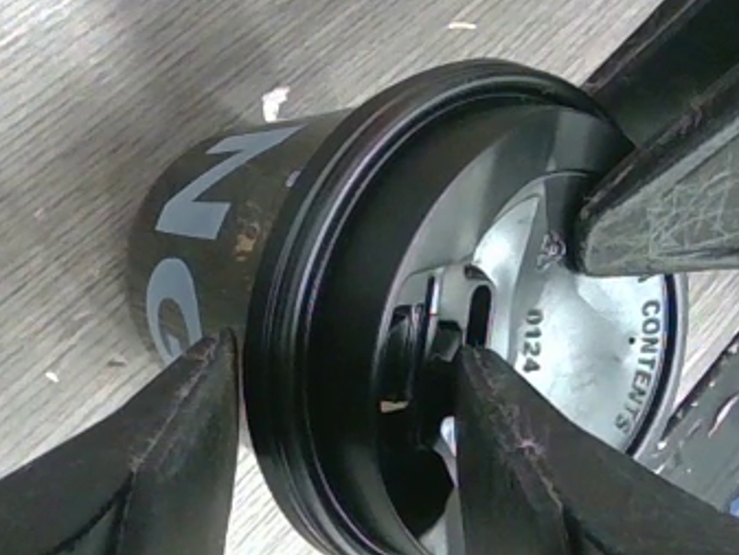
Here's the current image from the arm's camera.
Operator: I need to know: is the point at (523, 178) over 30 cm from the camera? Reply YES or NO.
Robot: NO
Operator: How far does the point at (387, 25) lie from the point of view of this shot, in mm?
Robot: Around 249 mm
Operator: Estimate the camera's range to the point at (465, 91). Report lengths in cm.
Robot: Around 15.0 cm
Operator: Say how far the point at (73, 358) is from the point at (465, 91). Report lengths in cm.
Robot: Around 11.4 cm
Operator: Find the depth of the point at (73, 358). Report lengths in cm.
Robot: Around 21.3 cm
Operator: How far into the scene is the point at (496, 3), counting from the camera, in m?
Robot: Around 0.271 m
